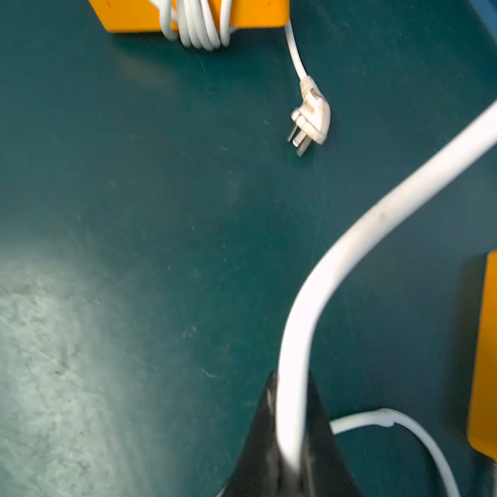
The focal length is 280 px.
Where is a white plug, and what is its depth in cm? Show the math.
Pixel: (312, 114)
Opposite edges: (292, 113), (329, 122)
Size in the image = sqrt((329 - 292)^2 + (122 - 113)^2) = 38 px
Real size ≈ 3.3 cm
Depth = focal length * real size / size in the image = 280 * 3.3 / 38 = 24.3 cm
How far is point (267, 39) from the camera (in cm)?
28.9
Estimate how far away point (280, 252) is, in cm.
22.8
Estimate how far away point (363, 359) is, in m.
0.22
